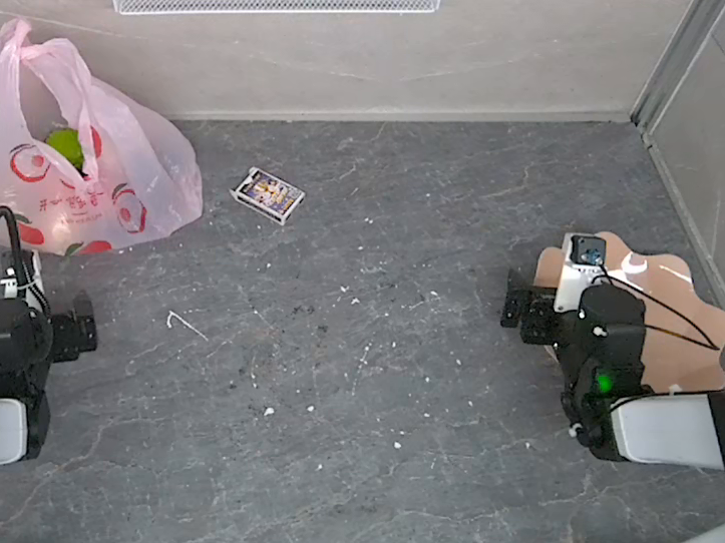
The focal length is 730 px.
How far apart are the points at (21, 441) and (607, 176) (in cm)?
94.5
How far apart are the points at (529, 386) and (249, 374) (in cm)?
35.9
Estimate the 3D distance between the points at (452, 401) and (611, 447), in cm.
25.5
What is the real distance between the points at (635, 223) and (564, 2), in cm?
35.1
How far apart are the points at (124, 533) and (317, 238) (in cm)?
46.8
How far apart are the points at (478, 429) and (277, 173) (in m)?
0.47
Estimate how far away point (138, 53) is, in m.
1.16
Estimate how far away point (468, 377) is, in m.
0.94
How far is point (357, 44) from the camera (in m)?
1.16
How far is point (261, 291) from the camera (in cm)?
102.2
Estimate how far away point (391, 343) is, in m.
0.97
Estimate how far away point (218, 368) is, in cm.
94.8
